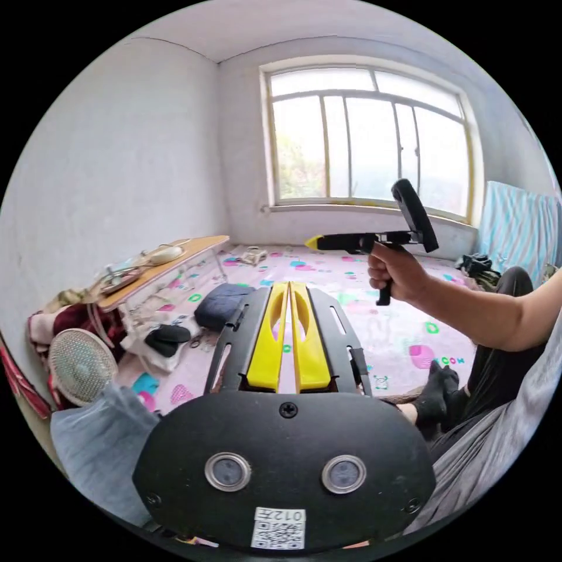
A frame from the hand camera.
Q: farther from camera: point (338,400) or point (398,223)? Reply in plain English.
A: Point (398,223).
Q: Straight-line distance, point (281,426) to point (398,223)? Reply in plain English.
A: Roughly 86.1 inches.
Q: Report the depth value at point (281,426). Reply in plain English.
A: Roughly 1.6 inches from the viewpoint.
